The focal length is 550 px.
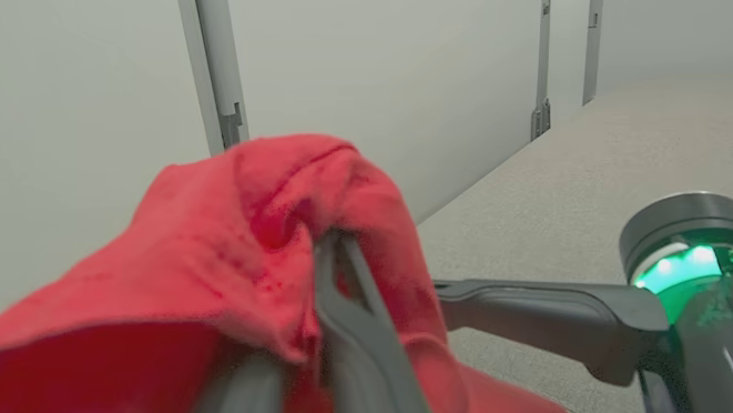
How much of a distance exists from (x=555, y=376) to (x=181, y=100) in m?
0.53

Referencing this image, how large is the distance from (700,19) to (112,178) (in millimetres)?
1249

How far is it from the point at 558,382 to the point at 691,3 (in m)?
1.12

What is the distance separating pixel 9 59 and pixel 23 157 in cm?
10.2

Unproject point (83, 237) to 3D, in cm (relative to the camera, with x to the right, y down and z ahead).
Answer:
(-33.6, 3.7, 61.7)

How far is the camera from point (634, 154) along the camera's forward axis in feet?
2.69

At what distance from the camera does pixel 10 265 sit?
22.00 inches

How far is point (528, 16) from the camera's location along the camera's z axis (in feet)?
4.69

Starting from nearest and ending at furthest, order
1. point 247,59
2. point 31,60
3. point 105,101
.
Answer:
point 31,60
point 105,101
point 247,59

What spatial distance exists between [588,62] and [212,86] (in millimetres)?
1044

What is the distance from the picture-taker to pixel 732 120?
0.92m

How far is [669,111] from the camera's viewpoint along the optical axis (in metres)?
0.99

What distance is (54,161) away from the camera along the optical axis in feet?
1.88

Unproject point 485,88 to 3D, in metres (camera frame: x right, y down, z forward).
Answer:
(0.287, -0.287, 1.332)

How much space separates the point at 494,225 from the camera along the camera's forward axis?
663mm

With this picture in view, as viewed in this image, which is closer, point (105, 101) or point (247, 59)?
point (105, 101)

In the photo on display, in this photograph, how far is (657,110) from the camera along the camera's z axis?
39.31 inches

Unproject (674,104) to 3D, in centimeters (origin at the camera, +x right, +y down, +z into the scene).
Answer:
(56.2, -18.6, 102.5)

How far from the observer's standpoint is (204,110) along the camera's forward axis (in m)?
0.72

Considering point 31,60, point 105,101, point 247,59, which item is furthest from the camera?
point 247,59

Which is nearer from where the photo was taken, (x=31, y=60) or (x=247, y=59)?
(x=31, y=60)

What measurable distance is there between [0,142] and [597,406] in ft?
1.98
